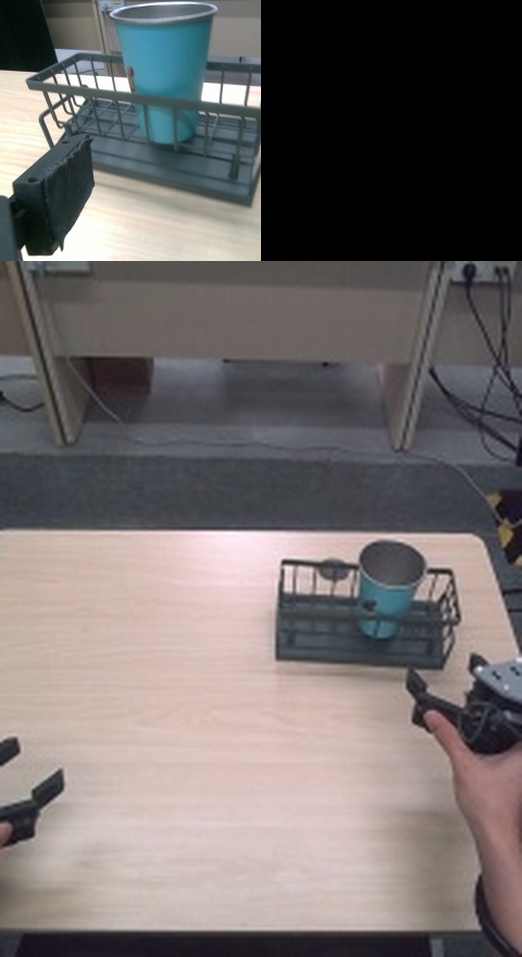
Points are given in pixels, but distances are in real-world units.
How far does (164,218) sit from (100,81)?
34.2cm

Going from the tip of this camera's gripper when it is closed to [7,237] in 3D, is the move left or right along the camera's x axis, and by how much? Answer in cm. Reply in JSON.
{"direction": "left", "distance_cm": 4.7}

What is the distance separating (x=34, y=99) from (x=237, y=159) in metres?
0.383

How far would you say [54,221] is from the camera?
6.8 cm

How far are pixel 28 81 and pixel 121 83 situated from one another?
0.246m

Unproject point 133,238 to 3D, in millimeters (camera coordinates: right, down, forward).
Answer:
(3, 94, 207)

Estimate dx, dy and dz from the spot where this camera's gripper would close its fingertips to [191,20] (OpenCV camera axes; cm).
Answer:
(1.8, -8.1, 4.5)

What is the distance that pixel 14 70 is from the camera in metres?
1.521

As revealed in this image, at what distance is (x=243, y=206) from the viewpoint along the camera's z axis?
0.699 feet

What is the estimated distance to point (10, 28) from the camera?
1.434 metres

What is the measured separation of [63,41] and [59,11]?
0.211 meters

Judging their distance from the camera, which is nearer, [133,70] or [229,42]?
[133,70]

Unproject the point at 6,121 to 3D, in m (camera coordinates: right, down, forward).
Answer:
(-0.198, -0.015, 0.407)

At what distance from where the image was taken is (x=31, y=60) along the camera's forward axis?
5.047 feet

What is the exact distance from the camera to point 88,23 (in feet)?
5.507

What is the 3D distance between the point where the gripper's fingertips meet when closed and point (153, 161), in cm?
14.6

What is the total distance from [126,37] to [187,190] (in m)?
0.156

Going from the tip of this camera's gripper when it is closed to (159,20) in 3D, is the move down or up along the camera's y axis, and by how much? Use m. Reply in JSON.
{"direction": "up", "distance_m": 0.079}

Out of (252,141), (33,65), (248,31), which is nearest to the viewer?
(252,141)

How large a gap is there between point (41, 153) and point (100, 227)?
0.485ft

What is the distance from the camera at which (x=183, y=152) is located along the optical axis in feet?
0.821

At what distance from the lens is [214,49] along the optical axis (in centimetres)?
145.4

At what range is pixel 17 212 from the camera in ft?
0.208

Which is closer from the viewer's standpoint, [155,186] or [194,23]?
[194,23]

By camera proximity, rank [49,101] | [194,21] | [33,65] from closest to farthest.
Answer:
[194,21] → [49,101] → [33,65]

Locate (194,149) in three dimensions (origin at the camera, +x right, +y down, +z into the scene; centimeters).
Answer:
(6.9, 2.1, 24.9)

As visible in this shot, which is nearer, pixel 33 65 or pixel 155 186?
pixel 155 186
